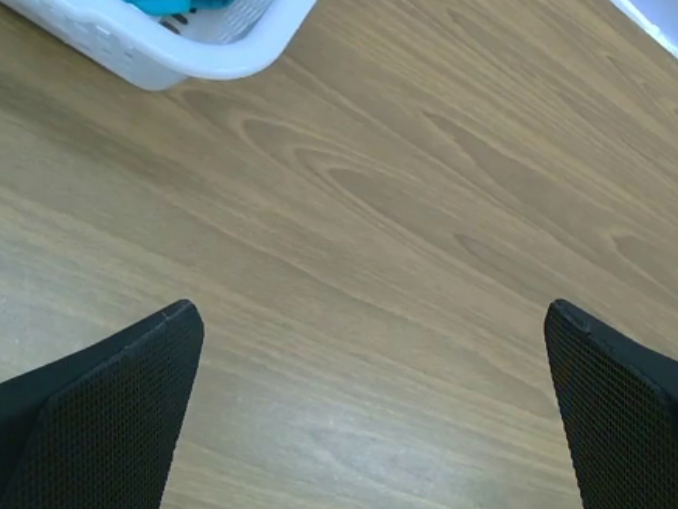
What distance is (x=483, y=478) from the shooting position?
363 mm

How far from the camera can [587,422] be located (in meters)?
0.117

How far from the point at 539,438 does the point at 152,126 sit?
30.1 cm

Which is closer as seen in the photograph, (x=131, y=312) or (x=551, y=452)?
(x=131, y=312)

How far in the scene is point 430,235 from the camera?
387 mm

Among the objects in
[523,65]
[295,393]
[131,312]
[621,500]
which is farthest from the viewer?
[523,65]

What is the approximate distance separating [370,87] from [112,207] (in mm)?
179

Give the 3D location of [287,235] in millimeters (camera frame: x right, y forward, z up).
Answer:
(-28, 345, 11)

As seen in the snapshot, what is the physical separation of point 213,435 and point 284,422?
0.121ft

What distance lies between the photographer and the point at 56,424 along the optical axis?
93 mm

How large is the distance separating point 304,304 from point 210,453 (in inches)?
3.54

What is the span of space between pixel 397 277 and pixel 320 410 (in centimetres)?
9.3

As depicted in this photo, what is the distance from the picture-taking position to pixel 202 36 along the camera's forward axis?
0.337 metres

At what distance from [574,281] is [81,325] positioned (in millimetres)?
325

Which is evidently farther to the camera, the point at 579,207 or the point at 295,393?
the point at 579,207

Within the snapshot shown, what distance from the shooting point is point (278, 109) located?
361mm

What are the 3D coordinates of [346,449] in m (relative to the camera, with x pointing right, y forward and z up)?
(0.005, 0.331, -0.105)

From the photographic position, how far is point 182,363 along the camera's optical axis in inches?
5.59

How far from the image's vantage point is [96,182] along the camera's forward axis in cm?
30.8

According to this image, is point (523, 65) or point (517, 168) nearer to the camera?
point (517, 168)

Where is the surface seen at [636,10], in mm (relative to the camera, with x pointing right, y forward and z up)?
(290, 559, 238)

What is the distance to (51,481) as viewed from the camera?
0.092 meters

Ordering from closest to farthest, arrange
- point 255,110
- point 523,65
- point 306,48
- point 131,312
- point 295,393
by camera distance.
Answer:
point 131,312, point 295,393, point 255,110, point 306,48, point 523,65
